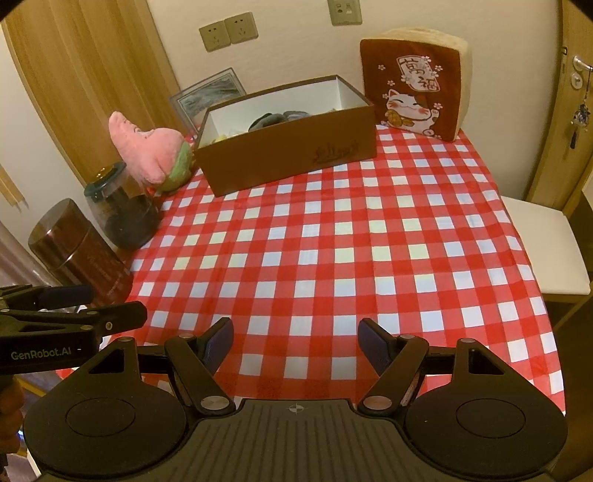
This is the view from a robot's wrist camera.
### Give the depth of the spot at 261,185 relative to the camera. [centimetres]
Looks like 54.1 centimetres.

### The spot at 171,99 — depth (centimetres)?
Its depth is about 60.8 centimetres.

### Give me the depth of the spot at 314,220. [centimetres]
It's roughly 45.4 centimetres from the lens.

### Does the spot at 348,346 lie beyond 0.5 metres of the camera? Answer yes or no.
no

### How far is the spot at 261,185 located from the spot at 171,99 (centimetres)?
It comes to 39.6 centimetres.

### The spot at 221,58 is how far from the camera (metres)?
Close to 0.672 metres.

